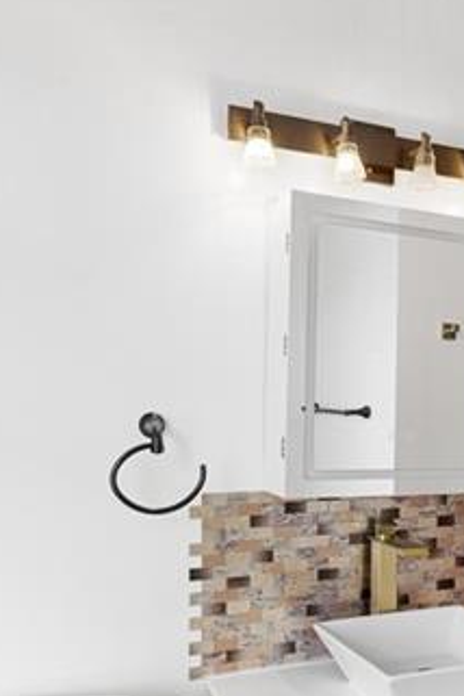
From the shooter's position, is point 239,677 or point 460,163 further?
point 460,163

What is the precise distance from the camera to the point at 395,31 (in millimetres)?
1770

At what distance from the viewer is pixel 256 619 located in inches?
59.5

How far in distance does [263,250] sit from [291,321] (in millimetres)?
216

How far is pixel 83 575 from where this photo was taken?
1.44 metres

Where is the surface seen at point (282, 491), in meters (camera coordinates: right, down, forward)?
(0.10, 0.29, 1.45)

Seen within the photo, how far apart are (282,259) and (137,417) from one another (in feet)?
1.41

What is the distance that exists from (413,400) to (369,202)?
43cm

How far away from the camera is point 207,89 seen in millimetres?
1628

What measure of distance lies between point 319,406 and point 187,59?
0.75m

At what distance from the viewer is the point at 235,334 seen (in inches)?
62.2

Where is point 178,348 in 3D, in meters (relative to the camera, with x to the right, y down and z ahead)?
(-0.10, 0.01, 1.54)

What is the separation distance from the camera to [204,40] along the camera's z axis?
5.36 feet

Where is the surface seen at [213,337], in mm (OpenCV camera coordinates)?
(-29, -15, 1566)

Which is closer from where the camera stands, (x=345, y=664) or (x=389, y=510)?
(x=345, y=664)

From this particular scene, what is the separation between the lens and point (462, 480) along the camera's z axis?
1563mm

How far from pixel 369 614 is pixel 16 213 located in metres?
1.08

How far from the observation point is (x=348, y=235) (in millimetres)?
1550

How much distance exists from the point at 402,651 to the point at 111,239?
1038 millimetres

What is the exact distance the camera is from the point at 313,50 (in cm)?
170
